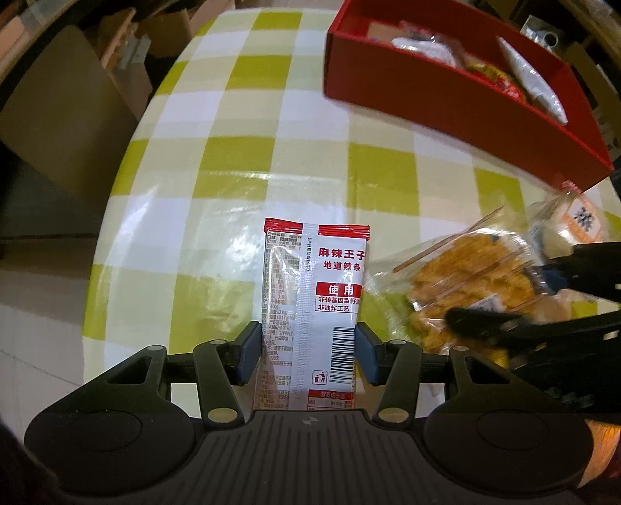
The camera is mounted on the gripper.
Input: Where along the depth axis is the red-and-white spicy strip packet, counting from the camera? Round it.
Output: roughly 0.15 m
Input: From the spot at (205, 31), how far is the spot at (548, 343)? Round it.
Output: roughly 0.42 m
